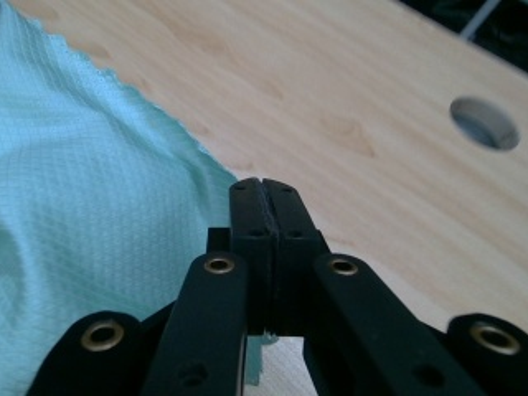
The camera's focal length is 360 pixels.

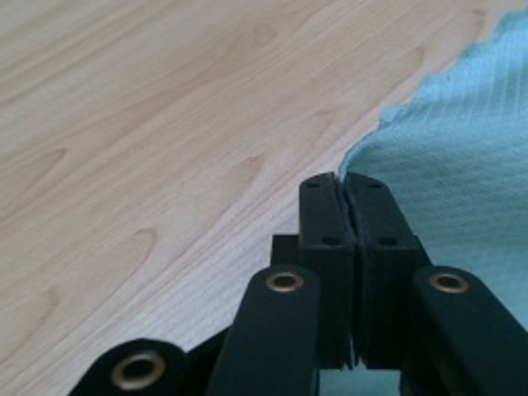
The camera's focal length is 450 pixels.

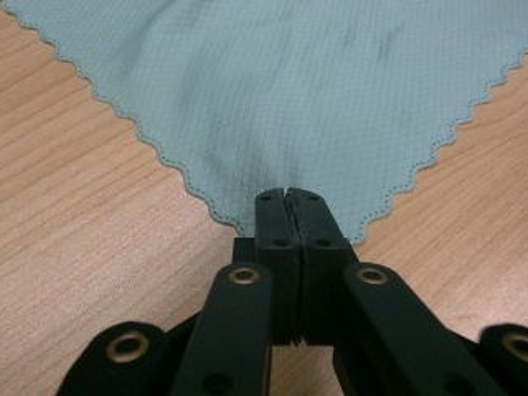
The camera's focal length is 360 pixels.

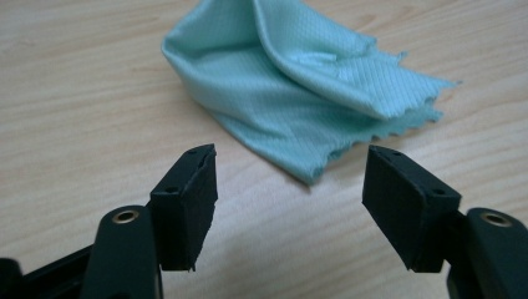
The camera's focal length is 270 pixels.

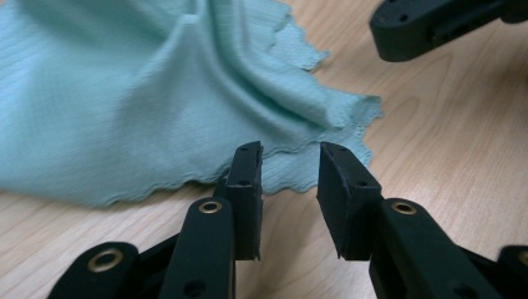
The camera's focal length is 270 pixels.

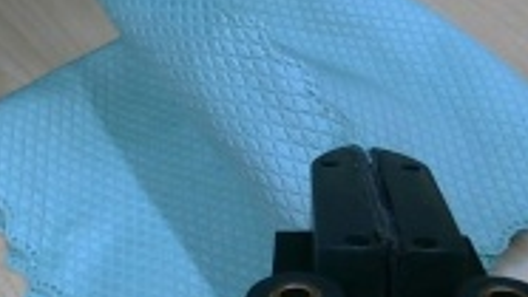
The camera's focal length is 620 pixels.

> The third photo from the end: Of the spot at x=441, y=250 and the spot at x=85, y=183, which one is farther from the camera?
spot at x=85, y=183
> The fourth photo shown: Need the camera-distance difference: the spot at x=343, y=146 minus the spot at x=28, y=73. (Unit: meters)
-0.042
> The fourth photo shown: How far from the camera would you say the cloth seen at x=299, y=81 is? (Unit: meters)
0.142
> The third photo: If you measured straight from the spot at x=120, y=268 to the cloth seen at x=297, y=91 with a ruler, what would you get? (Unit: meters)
0.092
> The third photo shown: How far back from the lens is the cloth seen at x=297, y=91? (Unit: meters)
0.142
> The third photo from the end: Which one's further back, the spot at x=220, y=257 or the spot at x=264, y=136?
spot at x=264, y=136
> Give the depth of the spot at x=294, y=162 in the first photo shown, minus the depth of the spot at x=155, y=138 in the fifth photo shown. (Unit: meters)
0.115
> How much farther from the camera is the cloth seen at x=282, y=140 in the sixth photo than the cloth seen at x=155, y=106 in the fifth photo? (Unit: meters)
0.038
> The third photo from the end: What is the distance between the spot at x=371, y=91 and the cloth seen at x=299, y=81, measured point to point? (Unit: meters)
0.040
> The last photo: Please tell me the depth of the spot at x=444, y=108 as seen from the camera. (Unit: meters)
0.170
